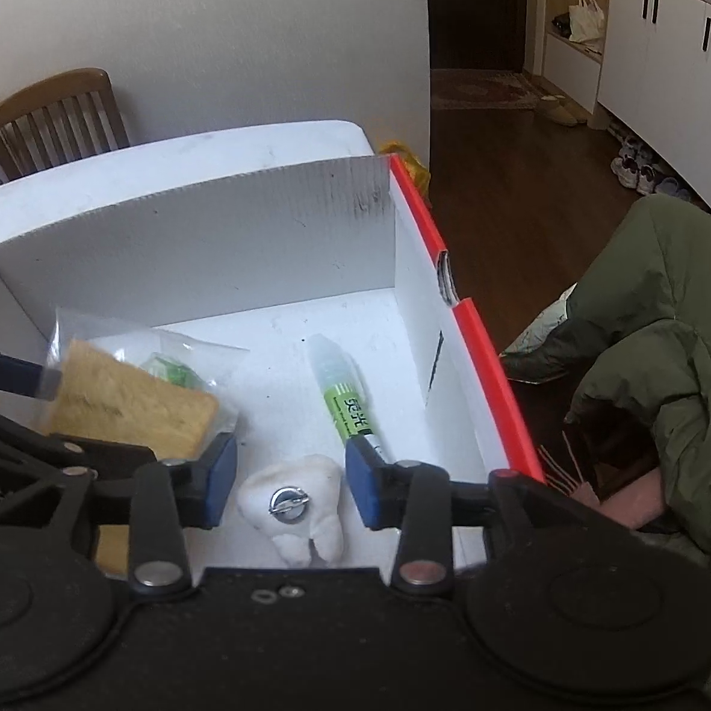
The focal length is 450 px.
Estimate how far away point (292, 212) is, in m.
0.264
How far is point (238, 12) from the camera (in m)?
0.936
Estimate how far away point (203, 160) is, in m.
0.492
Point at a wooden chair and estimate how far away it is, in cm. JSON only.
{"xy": [62, 115], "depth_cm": 107.2}
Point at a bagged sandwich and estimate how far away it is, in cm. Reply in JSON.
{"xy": [134, 398], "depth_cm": 20.7}
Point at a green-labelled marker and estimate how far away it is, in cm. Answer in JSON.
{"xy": [345, 398], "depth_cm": 24.9}
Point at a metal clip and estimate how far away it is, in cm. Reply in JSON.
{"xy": [303, 507], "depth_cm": 20.6}
